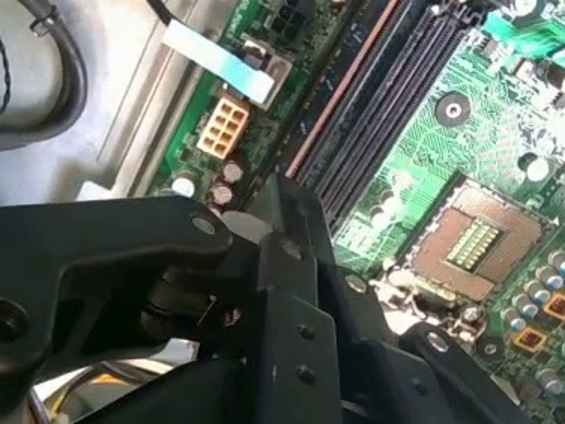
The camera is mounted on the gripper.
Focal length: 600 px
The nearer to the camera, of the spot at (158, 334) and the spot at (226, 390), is the spot at (226, 390).
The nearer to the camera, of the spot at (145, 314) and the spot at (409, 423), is the spot at (409, 423).
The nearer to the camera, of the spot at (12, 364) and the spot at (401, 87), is the spot at (12, 364).
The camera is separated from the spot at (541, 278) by 23.2 cm.
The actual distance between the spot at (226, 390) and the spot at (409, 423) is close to 2.6 cm.
